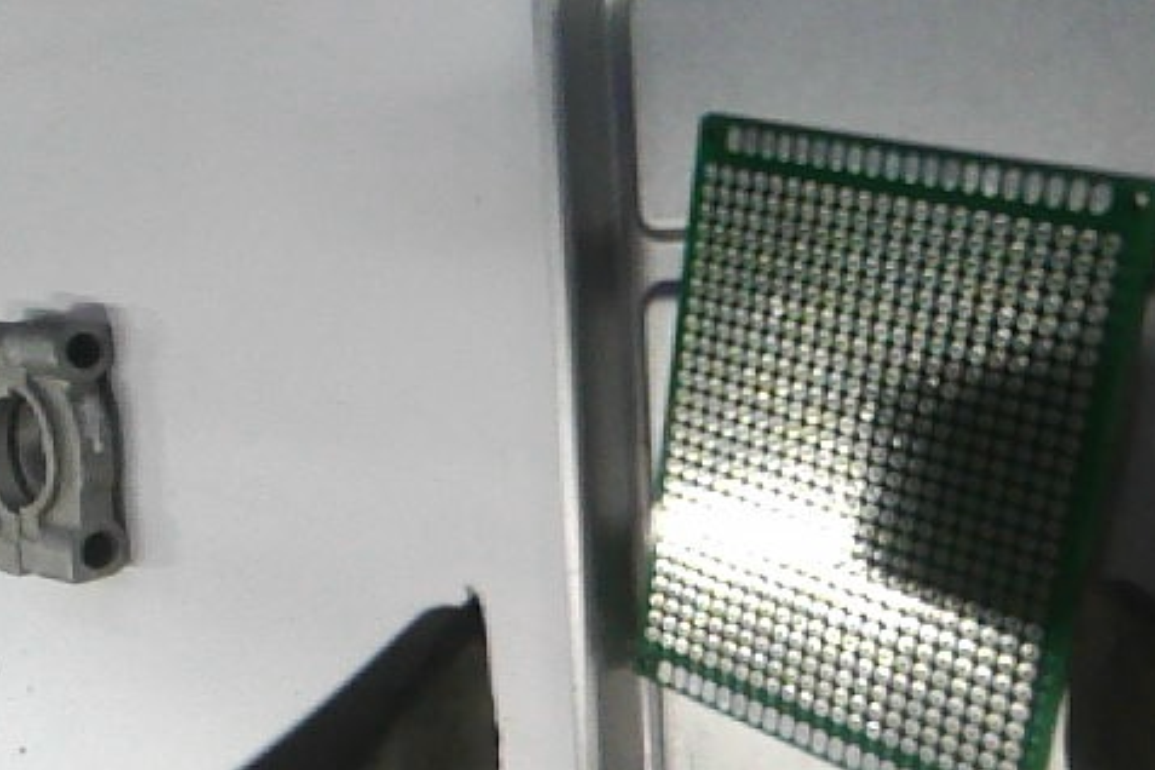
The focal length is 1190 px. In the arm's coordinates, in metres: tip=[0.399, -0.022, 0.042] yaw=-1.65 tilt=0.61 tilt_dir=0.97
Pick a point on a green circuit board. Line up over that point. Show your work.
Green circuit board: pixel (911, 318)
Spot straight below the gripper: (929, 599)
Error right in the image ≈ -0.001 m
Error up in the image ≈ 0.034 m
Image right, in the arm's axes = (cos(yaw), sin(yaw)) = (cos(-1.65), sin(-1.65)) = (-0.079, -0.997)
Image up, in the arm's axes = (-sin(yaw), cos(yaw)) = (0.997, -0.079)
Move = error right × image right + error up × image up = -0.001 × (-0.079, -0.997) + 0.034 × (0.997, -0.079) = (0.034, -0.002) m
Target = tip + move = (0.399, -0.022) + (0.034, -0.002) = (0.433, -0.024) m
Distance to move = √(0.034² + (-0.002)²) = 0.034 m
Lined up to begin with (within 0.02 m)? 0.034 ≥ 0.02, so no
